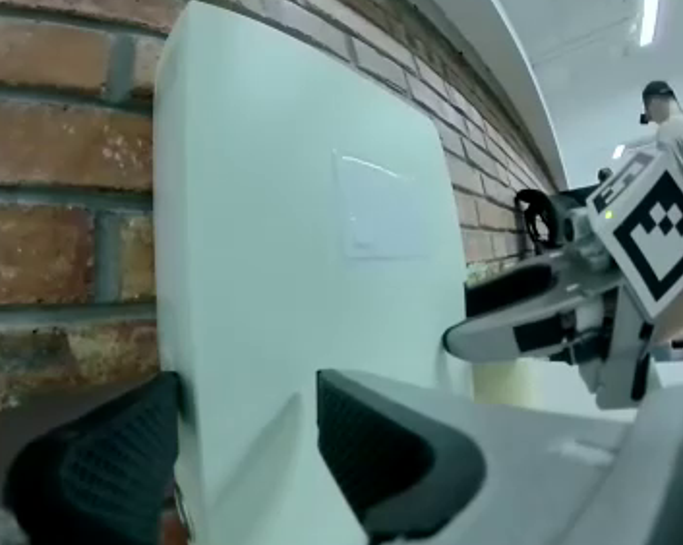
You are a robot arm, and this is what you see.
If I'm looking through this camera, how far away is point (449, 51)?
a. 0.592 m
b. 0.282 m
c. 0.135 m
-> a
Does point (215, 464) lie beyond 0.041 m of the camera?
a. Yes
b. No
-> a
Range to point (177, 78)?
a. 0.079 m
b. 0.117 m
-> a
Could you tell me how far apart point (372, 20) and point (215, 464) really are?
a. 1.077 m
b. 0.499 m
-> b
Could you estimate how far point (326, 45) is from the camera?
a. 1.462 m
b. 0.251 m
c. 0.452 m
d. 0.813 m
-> b
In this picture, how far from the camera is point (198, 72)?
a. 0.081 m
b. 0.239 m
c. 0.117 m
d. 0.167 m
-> a
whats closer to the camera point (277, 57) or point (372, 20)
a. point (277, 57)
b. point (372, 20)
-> a
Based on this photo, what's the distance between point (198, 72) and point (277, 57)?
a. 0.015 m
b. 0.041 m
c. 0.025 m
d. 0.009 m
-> b
